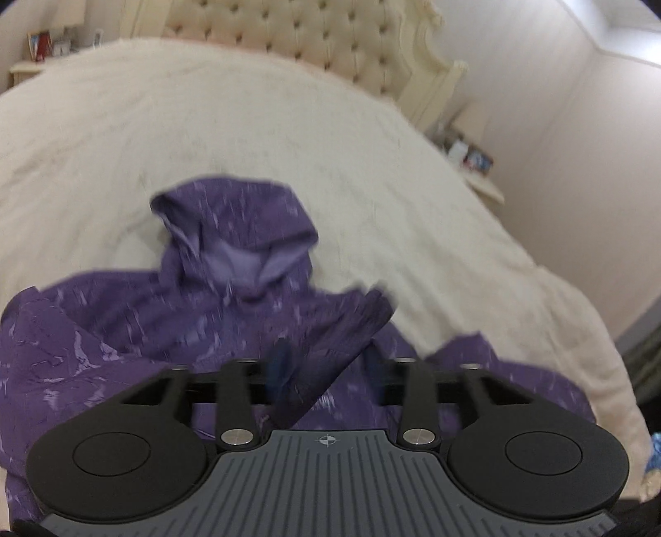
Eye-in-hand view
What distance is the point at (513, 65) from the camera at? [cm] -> 135.6 cm
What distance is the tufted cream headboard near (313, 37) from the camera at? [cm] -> 112.4 cm
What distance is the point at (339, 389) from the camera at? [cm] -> 27.7 cm
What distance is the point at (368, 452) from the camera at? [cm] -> 5.8 cm
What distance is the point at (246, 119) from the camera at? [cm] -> 63.2 cm
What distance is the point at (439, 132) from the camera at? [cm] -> 166.4 cm
